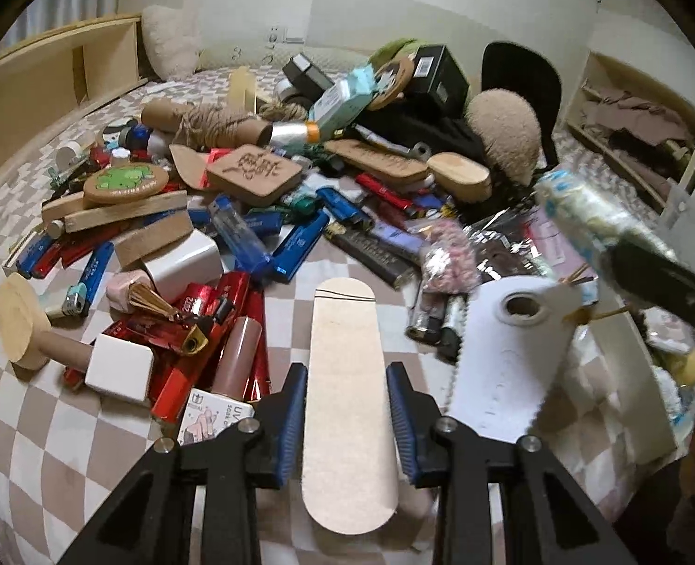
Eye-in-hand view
What is the depth value of the surface at (260, 215) (meters)?
approximately 0.217 metres
What's the z-distance of the surface at (145, 273) from the camera (meters)?
approximately 0.154 metres
Is the surface at (252, 133) more distant from the camera than 0.4 metres?
no
What distance separates the surface at (252, 133) from the surface at (145, 273) (meters)?
approximately 0.200 metres
How far away does the surface at (477, 225) sit from the point where this was shot (meters)?
approximately 0.233 metres
I'd like to know how much farther the surface at (429, 212) is than the surface at (546, 365) from where the camera is. Answer in meters.
approximately 0.136 metres
what is distance of the surface at (486, 327) to the camera
Answer in meters.
approximately 0.166 metres
